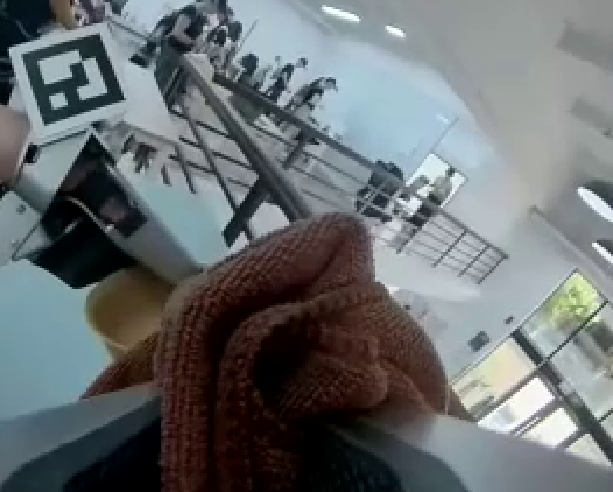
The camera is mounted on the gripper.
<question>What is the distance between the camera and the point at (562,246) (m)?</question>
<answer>Close to 6.572 m.</answer>
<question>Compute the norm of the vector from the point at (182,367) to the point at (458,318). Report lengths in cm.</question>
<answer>865.7 cm or so.</answer>
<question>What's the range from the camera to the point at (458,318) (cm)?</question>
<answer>It's roughly 785.1 cm from the lens.</answer>
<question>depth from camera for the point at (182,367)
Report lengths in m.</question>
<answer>That's 0.078 m.</answer>
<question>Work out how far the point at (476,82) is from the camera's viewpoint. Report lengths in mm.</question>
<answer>Close to 3499 mm.</answer>
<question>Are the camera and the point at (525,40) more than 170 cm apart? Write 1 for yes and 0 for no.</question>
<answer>1</answer>
